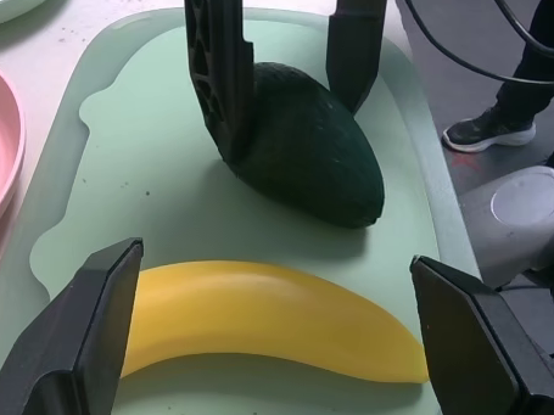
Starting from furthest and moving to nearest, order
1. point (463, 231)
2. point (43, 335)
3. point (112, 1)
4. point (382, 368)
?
point (112, 1) > point (463, 231) > point (382, 368) > point (43, 335)

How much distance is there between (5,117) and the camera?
0.742ft

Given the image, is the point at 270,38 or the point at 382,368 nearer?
the point at 382,368

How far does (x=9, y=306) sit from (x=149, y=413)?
7.3 centimetres

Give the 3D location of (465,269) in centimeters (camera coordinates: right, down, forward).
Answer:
(7.9, 2.7, 20.8)

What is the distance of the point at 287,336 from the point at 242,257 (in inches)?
2.18

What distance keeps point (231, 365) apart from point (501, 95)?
1392mm

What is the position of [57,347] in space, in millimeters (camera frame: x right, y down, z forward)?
(-38, 24, 78)

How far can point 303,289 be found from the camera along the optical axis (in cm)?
16.0

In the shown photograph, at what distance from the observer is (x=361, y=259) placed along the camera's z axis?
0.679 ft

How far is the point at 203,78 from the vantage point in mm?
199

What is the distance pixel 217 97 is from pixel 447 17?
1756 mm

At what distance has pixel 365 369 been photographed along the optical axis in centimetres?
16.0

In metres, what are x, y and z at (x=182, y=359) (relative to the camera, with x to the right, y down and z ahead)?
(-0.035, 0.056, 0.172)

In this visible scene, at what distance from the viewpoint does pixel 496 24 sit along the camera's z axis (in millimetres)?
1709

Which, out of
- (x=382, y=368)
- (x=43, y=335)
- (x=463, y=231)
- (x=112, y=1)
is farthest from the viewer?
(x=112, y=1)

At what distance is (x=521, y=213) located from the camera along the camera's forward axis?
15.16 inches

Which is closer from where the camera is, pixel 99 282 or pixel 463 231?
pixel 99 282

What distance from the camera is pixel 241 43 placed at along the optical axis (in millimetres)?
186

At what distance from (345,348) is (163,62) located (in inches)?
7.72

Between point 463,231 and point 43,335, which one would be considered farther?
point 463,231

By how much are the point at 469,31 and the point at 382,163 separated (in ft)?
5.412

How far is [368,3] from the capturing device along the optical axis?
0.237 metres
